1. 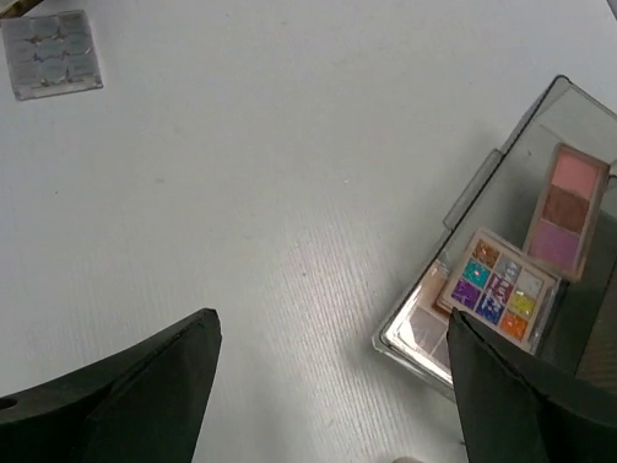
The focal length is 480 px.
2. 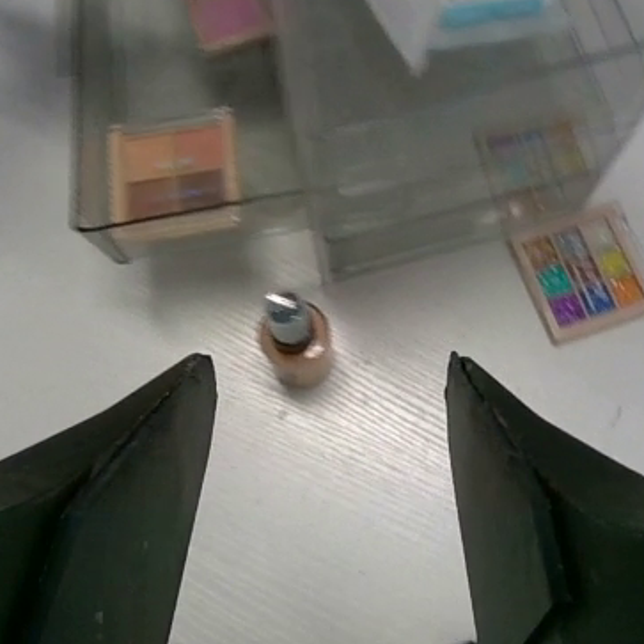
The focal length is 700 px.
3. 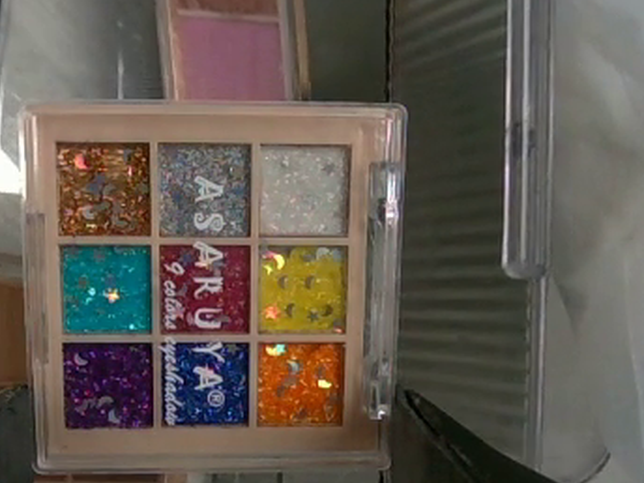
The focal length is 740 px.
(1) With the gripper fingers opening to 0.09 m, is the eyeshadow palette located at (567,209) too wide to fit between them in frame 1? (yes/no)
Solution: no
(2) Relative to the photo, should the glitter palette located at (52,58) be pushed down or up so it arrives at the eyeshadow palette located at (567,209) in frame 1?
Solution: down
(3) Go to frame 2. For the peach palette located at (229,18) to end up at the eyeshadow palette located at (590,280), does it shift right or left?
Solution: right
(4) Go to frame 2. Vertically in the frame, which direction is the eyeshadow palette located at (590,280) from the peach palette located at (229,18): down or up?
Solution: down
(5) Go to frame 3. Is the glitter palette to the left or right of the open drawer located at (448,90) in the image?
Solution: left
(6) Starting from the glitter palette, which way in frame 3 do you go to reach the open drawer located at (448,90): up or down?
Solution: up
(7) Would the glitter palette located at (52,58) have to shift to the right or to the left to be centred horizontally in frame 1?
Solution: right
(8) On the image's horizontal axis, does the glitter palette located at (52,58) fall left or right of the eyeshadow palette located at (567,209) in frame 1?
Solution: left
